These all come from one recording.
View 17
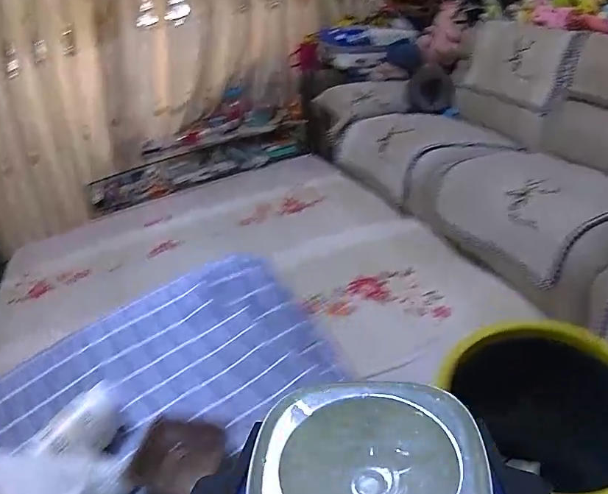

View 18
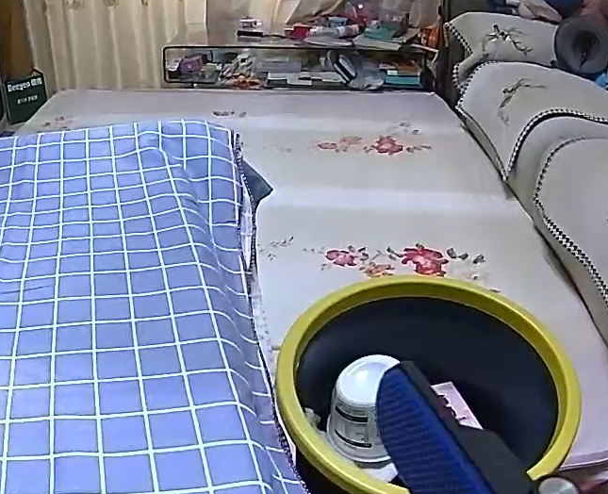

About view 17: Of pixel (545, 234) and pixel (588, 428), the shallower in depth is pixel (588, 428).
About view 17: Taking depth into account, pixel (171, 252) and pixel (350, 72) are 1.3 metres apart.
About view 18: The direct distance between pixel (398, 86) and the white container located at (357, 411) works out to 2.3 metres.
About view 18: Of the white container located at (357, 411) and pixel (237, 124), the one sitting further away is pixel (237, 124).
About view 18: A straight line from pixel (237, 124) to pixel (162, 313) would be 1.8 metres long.
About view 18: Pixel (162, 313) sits 0.4 metres from the camera.
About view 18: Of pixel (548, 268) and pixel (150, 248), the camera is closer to pixel (150, 248).
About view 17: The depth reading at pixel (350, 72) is 2.2 metres.
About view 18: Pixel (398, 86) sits 2.6 metres from the camera.
